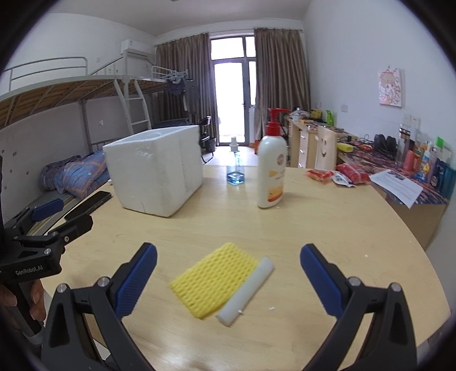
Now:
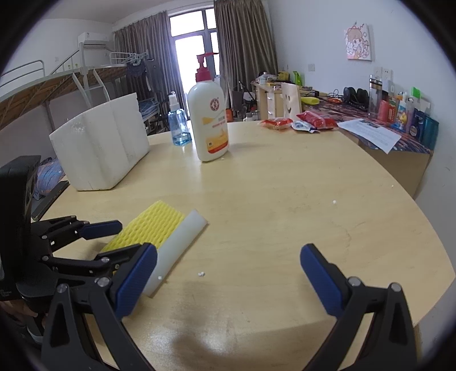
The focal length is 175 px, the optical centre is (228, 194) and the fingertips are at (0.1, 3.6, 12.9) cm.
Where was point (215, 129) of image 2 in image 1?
[277, 181]
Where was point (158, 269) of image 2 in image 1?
[237, 304]
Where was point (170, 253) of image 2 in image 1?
[247, 291]
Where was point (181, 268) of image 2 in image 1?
[254, 303]
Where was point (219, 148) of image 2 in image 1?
[275, 198]
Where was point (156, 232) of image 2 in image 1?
[234, 271]
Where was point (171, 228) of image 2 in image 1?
[247, 269]
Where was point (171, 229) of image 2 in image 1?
[248, 271]
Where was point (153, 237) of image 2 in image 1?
[231, 275]
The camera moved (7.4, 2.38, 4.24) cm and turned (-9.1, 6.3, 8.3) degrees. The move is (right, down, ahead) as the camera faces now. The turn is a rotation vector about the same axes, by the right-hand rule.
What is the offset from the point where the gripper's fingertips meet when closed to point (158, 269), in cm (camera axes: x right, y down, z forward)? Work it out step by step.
Same point in image 1: (237, 304)
Lens distortion: too large to triangulate
Depth by eye ≈ 14.4 cm
Right of the camera ≈ -6.5 cm
Down from the camera ≈ 7.0 cm
Offset = (right, down, depth) − fingertips = (-6.5, 7.0, 14.4) − (0.1, 3.6, 12.9) = (-6.6, 3.4, 1.5) cm
Would closing now pinch that exact spot? no
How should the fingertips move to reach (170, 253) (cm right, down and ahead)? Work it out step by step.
Same point in image 1: (247, 291)
Lens distortion: too large to triangulate
Depth by eye ≈ 15.7 cm
Right of the camera ≈ -5.7 cm
Down from the camera ≈ 5.8 cm
Offset = (right, down, depth) − fingertips = (-5.7, 5.8, 15.7) − (0.1, 3.6, 12.9) = (-5.8, 2.2, 2.8) cm
Would closing now pinch that exact spot? no
